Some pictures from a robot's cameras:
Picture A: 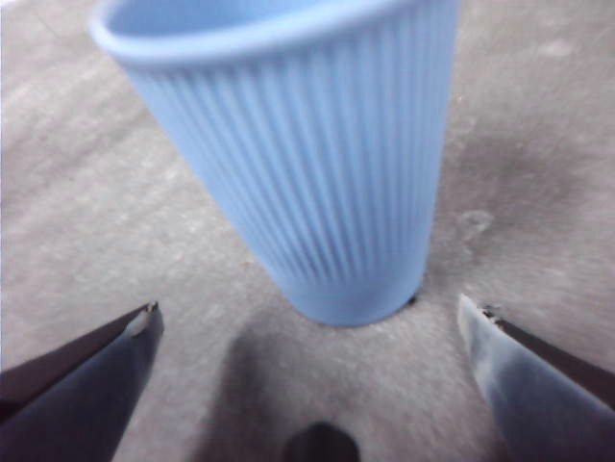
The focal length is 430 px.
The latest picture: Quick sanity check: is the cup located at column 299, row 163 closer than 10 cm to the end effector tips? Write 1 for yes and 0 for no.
1
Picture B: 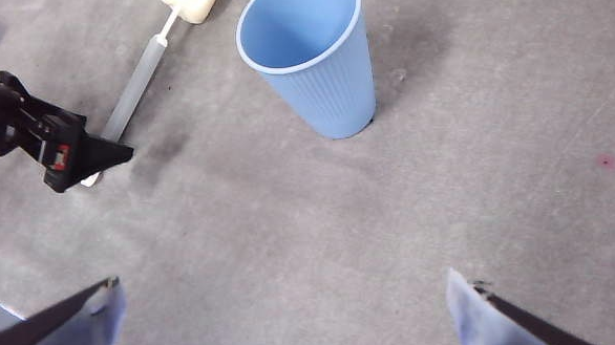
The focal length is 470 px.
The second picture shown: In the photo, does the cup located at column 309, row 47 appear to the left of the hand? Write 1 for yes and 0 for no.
0
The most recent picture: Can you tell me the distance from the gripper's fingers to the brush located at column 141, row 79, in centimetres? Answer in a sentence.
It measures 40.4 cm.
